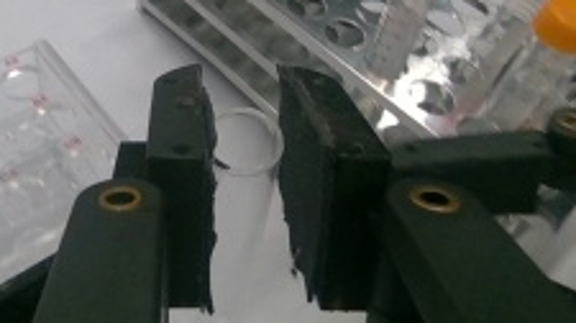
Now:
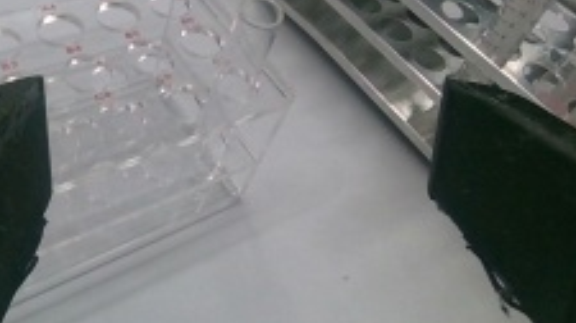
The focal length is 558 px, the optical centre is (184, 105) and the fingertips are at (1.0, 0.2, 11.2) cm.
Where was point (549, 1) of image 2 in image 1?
[427, 12]
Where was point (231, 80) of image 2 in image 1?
[85, 159]
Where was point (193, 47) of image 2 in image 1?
[45, 130]
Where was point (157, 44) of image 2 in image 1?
[6, 134]
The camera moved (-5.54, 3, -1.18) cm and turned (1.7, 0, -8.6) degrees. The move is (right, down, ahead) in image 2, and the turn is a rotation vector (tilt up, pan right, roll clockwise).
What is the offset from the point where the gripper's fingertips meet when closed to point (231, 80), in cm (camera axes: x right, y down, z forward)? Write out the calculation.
In image 1: (85, 159)
Lens distortion: small
Corrected for the turn = (85, 159) rotated by (-1.7, 0, 8.6) degrees = (76, 160)
Disparity in x = 76 - 231 = -155 px
Pixels from centre = 76 - 184 = -108 px
Depth = (focal length * move right - pixels from centre * move ahead) / disparity = (558 * (-5.54) - (-108) * (-1.18)) / (-155) = (-3091.32 - 127.44) / (-155) = -3218.76 / (-155) = 20.8 cm
Right of the camera = (x - centre x) * depth / focal length = (231 - 184) * 20.8 / 558 = 1.8 cm
Down from the camera = (y - centre y) * depth / focal length = (80 - 105) * 20.8 / 558 = -0.9 cm
Offset = (right, down, depth) - fingertips = (1.8, -0.9, 20.8) - (1.0, 0.2, 11.2) = (0.8, -1.1, 9.6) cm
Between the fingers? no
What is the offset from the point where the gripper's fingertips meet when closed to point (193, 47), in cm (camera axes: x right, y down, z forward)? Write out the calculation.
In image 1: (45, 130)
Lens distortion: small
Corrected for the turn = (45, 130) rotated by (-1.7, 0, 8.6) degrees = (41, 125)
Disparity in x = 41 - 193 = -152 px
Pixels from centre = 41 - 184 = -143 px
Depth = (focal length * move right - pixels from centre * move ahead) / disparity = (558 * (-5.54) - (-143) * (-1.18)) / (-152) = (-3091.32 - 168.74) / (-152) = -3260.06 / (-152) = 21.4 cm
Right of the camera = (x - centre x) * depth / focal length = (193 - 184) * 21.4 / 558 = 0.3 cm
Down from the camera = (y - centre y) * depth / focal length = (47 - 105) * 21.4 / 558 = -2.2 cm
Offset = (right, down, depth) - fingertips = (0.3, -2.2, 21.4) - (1.0, 0.2, 11.2) = (-0.7, -2.4, 10.2) cm
Between the fingers? no
